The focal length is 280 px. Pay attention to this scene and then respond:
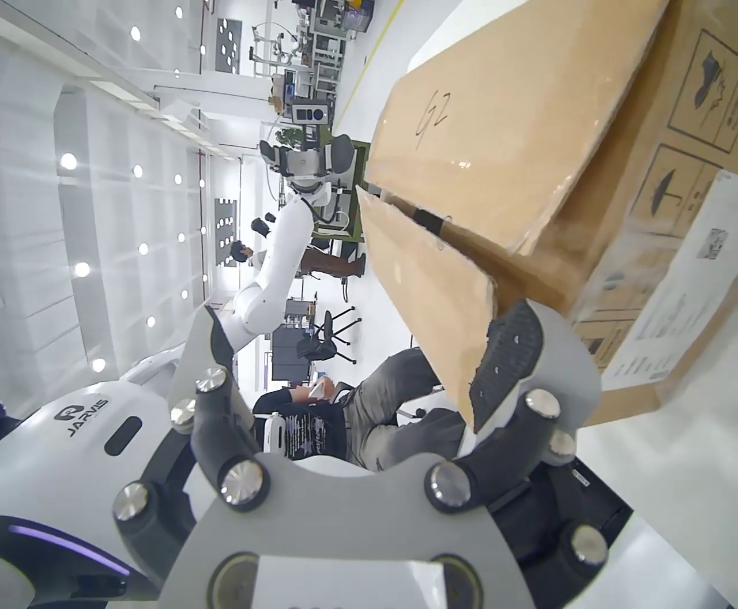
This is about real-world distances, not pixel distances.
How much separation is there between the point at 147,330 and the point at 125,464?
616.5 cm

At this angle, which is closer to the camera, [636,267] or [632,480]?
[636,267]

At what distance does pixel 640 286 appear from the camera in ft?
0.402

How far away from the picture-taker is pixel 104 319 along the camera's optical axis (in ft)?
14.017

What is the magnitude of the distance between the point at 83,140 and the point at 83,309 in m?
2.514

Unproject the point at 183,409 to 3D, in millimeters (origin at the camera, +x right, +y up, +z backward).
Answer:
(-53, -34, -77)

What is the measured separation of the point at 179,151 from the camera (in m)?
5.551

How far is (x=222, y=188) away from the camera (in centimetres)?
626.1

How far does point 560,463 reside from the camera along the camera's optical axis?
6.8cm

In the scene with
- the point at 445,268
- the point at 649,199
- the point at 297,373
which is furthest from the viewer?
the point at 297,373

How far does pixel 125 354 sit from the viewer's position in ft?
15.321

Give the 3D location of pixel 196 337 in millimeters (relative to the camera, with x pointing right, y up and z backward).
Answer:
(-61, -16, -97)

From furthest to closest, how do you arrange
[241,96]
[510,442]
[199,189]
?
[199,189] → [241,96] → [510,442]

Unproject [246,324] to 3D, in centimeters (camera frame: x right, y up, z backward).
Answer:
(-27.0, -7.4, -62.1)

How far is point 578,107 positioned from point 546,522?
5.37 inches

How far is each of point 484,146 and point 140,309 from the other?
21.055 ft

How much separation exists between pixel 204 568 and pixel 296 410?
4.114ft

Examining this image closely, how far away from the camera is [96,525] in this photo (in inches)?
10.79

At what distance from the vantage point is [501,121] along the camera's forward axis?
0.135 metres

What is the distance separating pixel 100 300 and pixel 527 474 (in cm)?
595.4

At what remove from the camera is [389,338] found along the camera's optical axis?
2435 mm

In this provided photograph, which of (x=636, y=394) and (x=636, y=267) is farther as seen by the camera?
(x=636, y=394)

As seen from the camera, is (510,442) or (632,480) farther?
(632,480)
